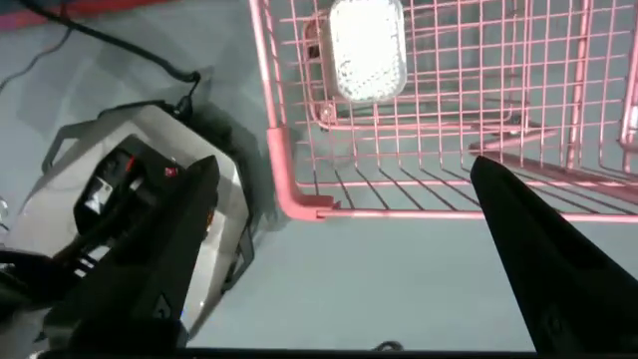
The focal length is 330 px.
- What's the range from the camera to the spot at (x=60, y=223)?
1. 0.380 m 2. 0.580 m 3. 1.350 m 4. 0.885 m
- 4. 0.885 m
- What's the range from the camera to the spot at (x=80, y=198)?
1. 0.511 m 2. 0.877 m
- 2. 0.877 m
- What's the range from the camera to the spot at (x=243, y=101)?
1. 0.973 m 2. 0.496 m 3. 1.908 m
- 1. 0.973 m
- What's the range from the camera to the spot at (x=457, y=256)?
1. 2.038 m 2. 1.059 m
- 2. 1.059 m
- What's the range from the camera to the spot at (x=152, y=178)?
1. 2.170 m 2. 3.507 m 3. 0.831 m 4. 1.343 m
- 3. 0.831 m
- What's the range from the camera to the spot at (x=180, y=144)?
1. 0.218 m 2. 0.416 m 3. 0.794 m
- 3. 0.794 m
